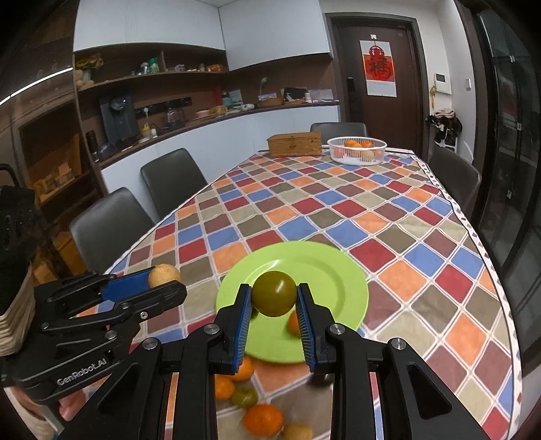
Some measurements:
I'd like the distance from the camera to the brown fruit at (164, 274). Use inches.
Roughly 5.2 in

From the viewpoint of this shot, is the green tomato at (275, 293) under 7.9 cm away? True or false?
False

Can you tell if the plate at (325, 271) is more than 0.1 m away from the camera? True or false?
True

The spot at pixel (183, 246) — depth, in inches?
Roughly 18.0 in

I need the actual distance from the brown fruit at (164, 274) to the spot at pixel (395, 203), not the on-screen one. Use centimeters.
Roughly 53.2 cm

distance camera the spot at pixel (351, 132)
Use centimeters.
Roughly 110.3 cm

